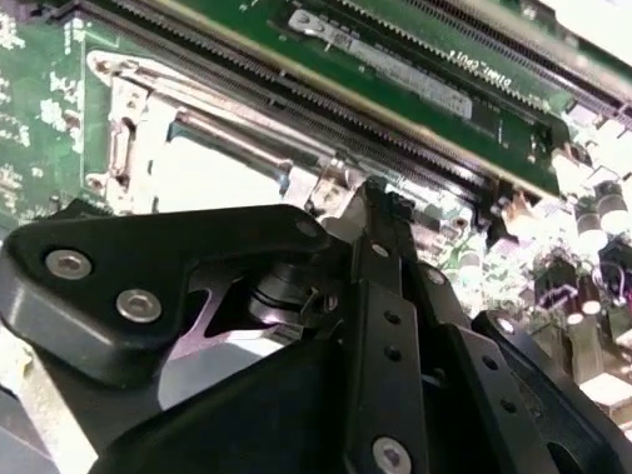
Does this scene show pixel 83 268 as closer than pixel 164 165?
Yes

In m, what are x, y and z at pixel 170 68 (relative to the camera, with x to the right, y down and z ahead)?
(-0.043, -0.050, 0.150)

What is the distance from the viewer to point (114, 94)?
15.9 cm

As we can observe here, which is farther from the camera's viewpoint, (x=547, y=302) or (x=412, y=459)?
(x=547, y=302)

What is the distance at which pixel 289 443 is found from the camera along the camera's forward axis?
0.216 feet

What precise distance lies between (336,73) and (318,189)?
0.201ft

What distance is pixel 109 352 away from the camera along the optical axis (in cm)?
6.8

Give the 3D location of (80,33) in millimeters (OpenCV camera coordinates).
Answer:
(-70, -61, 152)

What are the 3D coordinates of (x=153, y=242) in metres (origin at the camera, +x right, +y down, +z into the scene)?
(-0.028, 0.001, 0.087)

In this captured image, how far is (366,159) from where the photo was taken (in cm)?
15.7

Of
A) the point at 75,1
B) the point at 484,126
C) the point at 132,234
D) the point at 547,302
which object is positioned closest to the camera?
the point at 132,234

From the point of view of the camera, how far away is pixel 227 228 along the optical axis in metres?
0.099

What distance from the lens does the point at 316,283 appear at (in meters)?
0.110

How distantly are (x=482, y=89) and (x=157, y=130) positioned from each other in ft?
0.331

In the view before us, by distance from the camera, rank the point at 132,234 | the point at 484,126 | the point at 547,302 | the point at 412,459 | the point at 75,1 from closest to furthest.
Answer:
1. the point at 412,459
2. the point at 132,234
3. the point at 484,126
4. the point at 75,1
5. the point at 547,302

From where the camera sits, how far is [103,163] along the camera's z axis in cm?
19.0

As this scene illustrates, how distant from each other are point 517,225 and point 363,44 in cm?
6.7

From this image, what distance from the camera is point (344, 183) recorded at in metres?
0.165

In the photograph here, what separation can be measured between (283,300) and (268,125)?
68 millimetres

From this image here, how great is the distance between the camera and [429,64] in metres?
0.125

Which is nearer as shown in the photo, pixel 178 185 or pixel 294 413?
pixel 294 413

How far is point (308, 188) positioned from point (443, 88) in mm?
59

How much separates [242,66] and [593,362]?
0.154 m
